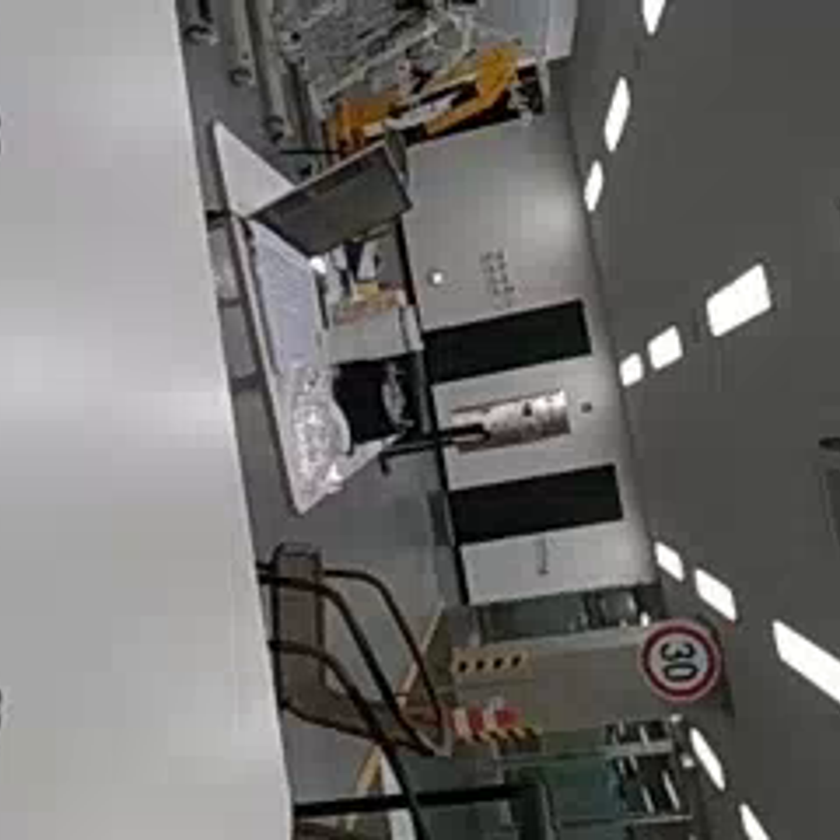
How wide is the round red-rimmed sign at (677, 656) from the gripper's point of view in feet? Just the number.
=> 1.4
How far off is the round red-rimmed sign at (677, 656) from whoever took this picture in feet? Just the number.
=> 14.6
